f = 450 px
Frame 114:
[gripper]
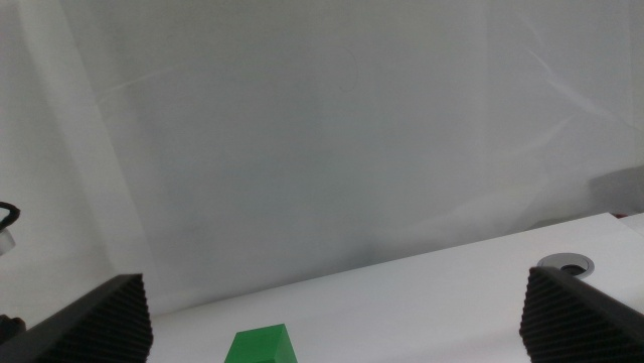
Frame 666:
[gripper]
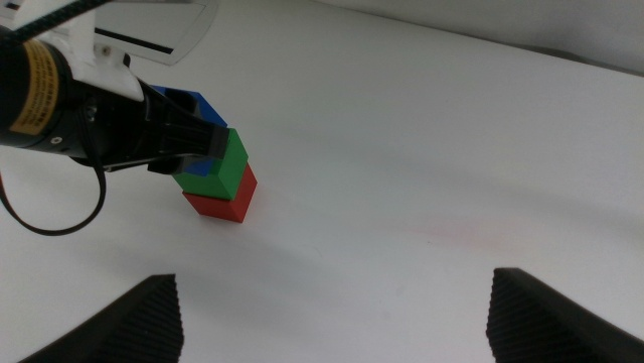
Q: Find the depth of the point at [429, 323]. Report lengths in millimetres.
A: Looks like 407 mm.
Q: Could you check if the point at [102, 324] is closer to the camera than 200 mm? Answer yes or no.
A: Yes
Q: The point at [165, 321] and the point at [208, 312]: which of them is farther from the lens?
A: Probably the point at [208, 312].
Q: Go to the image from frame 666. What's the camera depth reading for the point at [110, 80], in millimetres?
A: About 255 mm.
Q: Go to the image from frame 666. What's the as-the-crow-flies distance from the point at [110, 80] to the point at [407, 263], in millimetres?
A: It's about 302 mm.
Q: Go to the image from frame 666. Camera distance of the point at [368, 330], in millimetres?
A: About 409 mm.
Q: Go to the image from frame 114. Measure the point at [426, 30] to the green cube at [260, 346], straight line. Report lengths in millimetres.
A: ~398 mm
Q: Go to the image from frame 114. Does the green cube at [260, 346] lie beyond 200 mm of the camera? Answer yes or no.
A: Yes
